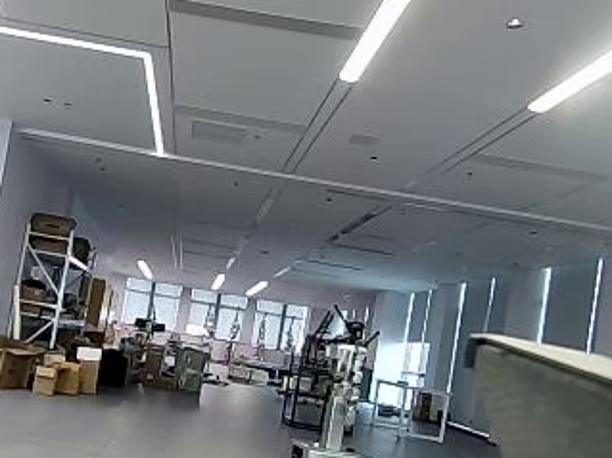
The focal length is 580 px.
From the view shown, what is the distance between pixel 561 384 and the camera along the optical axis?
3.01 inches

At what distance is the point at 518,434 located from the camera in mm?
85

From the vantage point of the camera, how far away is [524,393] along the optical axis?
84mm

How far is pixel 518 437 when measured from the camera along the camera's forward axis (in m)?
0.09
